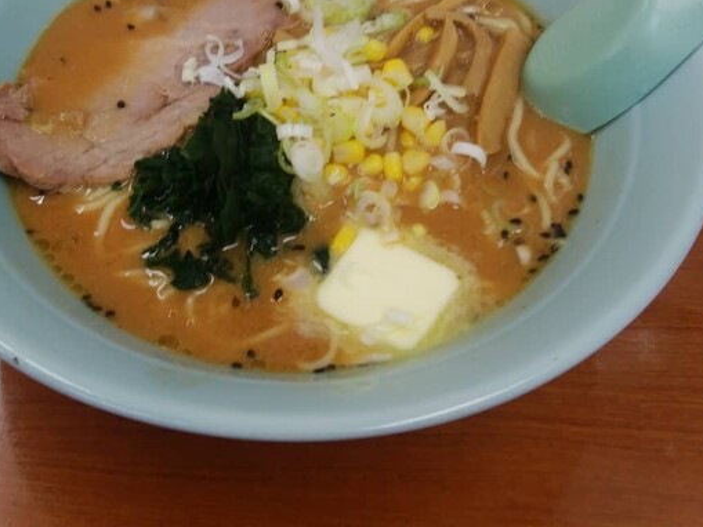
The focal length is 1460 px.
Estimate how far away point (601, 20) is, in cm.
35.0
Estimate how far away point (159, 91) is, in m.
0.384
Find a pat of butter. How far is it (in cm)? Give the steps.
Location: (387, 290)
Opposite edges: (325, 279), (448, 302)
Apparent size = √((448 − 325)² + (302 − 279)²) = 125 px
Physical size ≈ 2.9 cm
Depth = focal length × physical size ÷ apparent size = 1460 × 2.9 ÷ 125 = 33.9 cm
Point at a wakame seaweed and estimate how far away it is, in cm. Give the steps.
Location: (217, 195)
Opposite edges: (176, 286), (256, 115)
Apparent size = √((256 − 176)² + (286 − 115)²) = 189 px
Physical size ≈ 4.6 cm
Depth = focal length × physical size ÷ apparent size = 1460 × 4.6 ÷ 189 = 35.5 cm
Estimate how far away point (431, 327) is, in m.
0.329
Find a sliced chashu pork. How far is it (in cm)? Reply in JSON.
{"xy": [140, 86], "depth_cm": 38.6}
